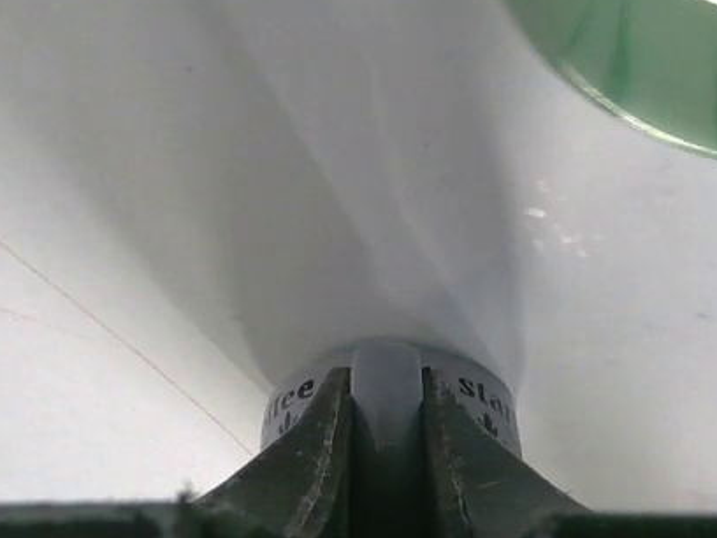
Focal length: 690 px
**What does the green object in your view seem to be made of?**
Glossy plastic or glazed ceramic

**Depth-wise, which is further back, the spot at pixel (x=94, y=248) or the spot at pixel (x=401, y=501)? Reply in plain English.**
Comparing how far the spot at pixel (x=94, y=248) and the spot at pixel (x=401, y=501) are from the camera, the farther is the spot at pixel (x=94, y=248).

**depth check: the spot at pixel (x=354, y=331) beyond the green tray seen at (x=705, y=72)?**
yes

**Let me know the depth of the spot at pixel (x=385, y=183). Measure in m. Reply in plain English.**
Looking through the camera, the spot at pixel (x=385, y=183) is about 0.128 meters away.

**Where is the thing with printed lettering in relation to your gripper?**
It is between the fingers of my gripper.

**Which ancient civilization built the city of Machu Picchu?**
The Inca

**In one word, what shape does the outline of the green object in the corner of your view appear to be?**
Round

